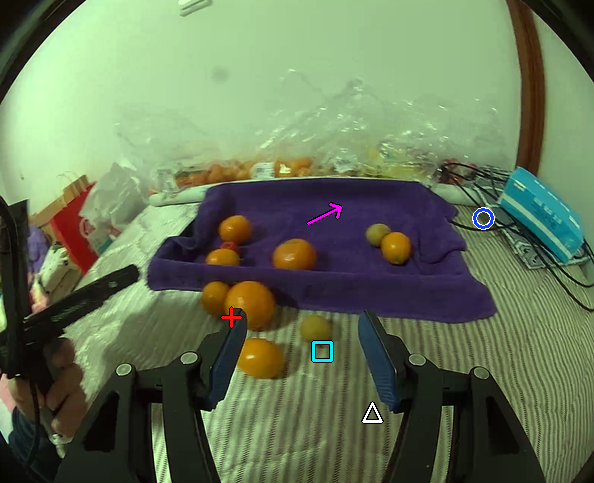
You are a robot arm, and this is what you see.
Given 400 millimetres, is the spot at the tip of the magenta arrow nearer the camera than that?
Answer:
Yes
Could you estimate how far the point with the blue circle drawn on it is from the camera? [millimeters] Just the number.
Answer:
286
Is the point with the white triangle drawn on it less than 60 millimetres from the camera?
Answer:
No
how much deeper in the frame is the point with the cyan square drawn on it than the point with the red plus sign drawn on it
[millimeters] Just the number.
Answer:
74
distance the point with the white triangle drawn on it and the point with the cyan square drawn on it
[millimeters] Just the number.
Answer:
66
